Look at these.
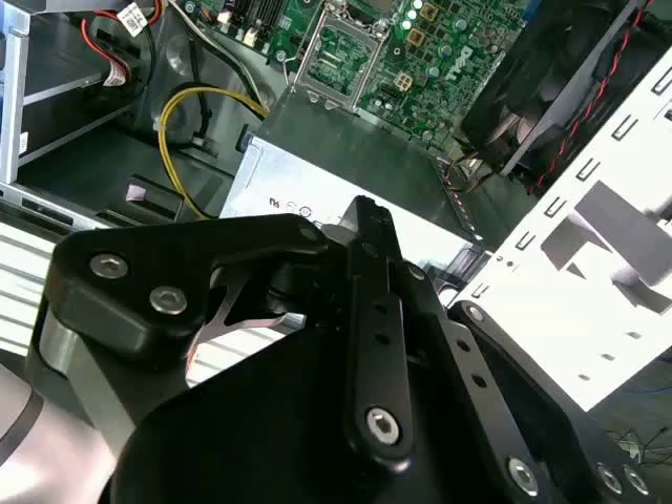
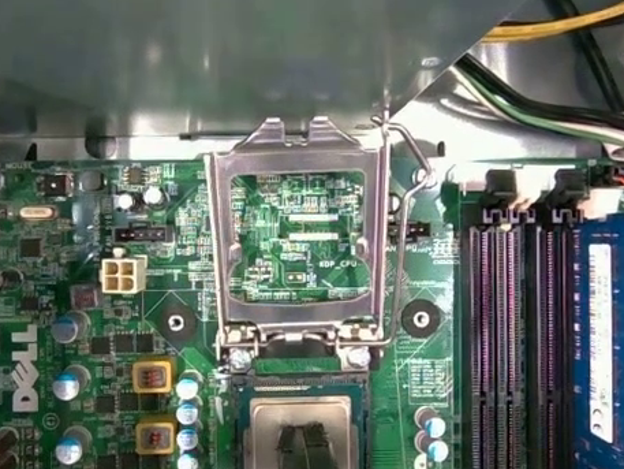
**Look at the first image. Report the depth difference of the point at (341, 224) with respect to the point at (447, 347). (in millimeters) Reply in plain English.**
I'd say 66 mm.

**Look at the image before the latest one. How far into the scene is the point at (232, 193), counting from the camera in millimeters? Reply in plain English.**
The point at (232, 193) sits about 223 mm away.

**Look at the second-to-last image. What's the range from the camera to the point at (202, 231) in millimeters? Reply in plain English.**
Around 97 mm.

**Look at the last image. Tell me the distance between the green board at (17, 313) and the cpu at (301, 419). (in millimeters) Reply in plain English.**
Estimated: 93 mm.

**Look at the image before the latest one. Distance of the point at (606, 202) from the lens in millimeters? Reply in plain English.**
339 mm.

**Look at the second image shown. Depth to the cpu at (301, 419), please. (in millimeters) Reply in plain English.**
Roughly 160 mm.

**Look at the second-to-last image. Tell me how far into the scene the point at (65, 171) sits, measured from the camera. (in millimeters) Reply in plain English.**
Around 280 mm.

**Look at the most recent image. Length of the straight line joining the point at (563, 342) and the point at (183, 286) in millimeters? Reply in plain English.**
Somewhere around 117 mm.

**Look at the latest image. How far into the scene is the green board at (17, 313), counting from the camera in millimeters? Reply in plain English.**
I'd estimate 160 mm.

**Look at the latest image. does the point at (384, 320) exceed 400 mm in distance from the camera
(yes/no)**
No

